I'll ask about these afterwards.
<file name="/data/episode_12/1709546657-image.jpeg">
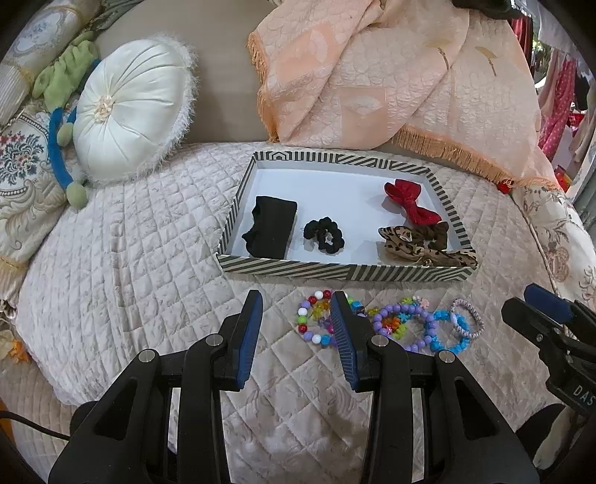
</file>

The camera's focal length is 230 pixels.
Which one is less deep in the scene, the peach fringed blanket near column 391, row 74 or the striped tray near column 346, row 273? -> striped tray
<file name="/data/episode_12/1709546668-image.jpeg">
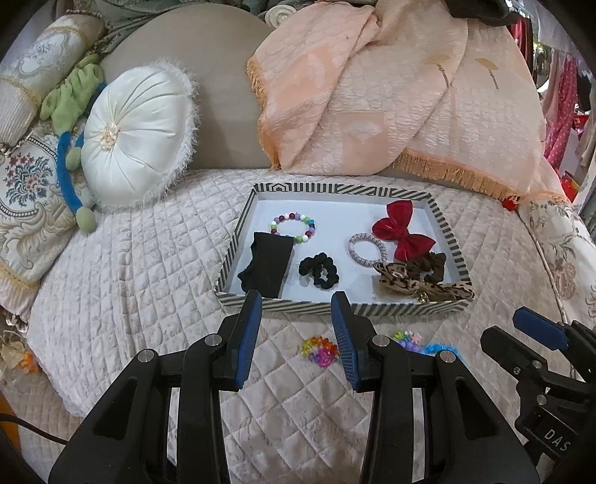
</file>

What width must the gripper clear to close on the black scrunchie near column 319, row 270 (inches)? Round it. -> 2
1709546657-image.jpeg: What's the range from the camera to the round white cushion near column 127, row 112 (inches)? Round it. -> 13
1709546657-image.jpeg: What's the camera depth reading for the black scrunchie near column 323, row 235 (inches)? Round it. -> 11
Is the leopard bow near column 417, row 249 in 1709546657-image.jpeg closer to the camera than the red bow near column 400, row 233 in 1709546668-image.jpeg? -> Yes.
